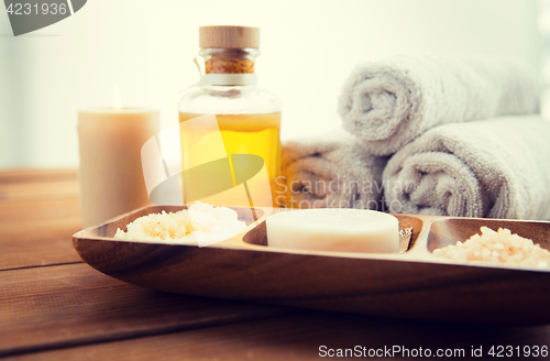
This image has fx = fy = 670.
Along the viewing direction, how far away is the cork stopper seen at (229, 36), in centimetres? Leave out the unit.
61.6
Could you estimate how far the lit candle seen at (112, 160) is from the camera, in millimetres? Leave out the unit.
647
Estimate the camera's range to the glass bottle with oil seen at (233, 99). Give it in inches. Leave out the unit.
25.3
